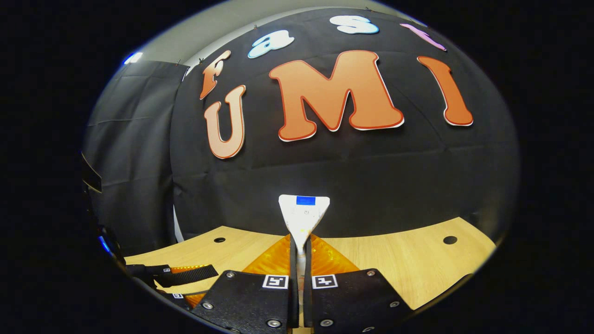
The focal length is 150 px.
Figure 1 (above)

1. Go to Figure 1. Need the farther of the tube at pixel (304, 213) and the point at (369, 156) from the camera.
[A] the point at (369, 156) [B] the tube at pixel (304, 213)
[A] the point at (369, 156)
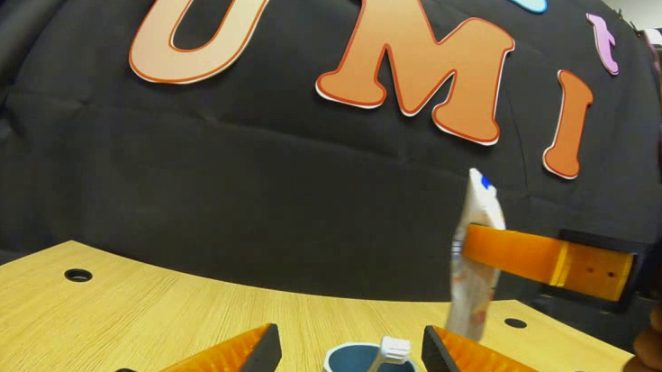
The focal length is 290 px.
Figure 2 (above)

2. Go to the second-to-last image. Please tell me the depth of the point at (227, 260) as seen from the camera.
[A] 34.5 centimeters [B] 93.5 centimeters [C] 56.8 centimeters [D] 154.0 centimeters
[A] 34.5 centimeters
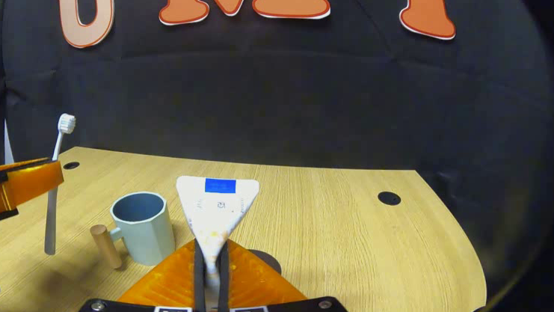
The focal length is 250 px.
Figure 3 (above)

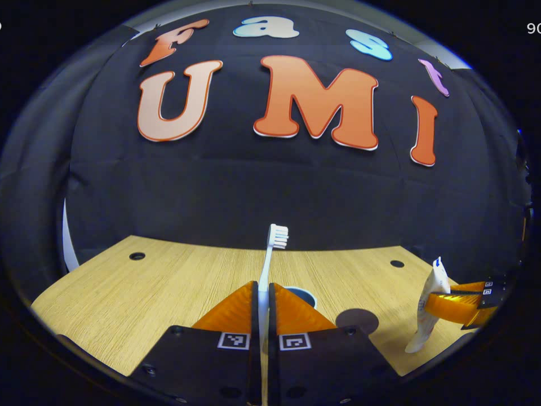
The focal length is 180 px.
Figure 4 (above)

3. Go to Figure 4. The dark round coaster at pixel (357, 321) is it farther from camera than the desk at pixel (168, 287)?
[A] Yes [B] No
[B] No
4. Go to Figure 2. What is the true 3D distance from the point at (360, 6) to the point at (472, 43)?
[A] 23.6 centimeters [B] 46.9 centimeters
[A] 23.6 centimeters
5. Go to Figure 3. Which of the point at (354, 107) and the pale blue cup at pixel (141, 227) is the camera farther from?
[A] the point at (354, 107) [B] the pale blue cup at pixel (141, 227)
[A] the point at (354, 107)
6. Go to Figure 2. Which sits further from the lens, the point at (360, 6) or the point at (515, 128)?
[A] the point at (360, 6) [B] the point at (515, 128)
[B] the point at (515, 128)
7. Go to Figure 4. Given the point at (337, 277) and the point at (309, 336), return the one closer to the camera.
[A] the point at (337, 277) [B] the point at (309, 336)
[B] the point at (309, 336)
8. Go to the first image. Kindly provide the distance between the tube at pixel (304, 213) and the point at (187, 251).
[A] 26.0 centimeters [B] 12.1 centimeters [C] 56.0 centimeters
[C] 56.0 centimeters
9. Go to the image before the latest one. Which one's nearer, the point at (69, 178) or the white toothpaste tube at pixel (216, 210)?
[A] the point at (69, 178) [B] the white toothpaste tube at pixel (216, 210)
[B] the white toothpaste tube at pixel (216, 210)
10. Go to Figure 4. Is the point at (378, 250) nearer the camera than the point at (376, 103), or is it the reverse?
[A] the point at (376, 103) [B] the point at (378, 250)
[A] the point at (376, 103)
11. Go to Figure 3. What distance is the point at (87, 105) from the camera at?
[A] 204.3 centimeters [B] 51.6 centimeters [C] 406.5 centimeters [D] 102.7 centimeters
[B] 51.6 centimeters
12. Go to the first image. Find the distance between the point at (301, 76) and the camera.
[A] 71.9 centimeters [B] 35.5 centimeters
[B] 35.5 centimeters
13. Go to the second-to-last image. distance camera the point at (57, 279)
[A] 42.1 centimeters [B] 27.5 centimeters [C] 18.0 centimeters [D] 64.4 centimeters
[C] 18.0 centimeters
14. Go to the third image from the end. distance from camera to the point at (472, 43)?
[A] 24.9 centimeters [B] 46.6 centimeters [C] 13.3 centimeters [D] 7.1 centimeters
[B] 46.6 centimeters
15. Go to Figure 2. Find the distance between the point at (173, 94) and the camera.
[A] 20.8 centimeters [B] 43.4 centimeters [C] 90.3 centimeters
[B] 43.4 centimeters
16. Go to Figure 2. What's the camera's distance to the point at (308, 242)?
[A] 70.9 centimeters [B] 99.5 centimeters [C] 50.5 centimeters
[C] 50.5 centimeters
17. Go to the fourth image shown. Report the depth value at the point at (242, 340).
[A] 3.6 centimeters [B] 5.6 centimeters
[B] 5.6 centimeters
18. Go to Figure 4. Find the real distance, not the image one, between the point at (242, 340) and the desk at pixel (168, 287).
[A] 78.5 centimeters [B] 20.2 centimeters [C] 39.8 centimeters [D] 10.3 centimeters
[C] 39.8 centimeters
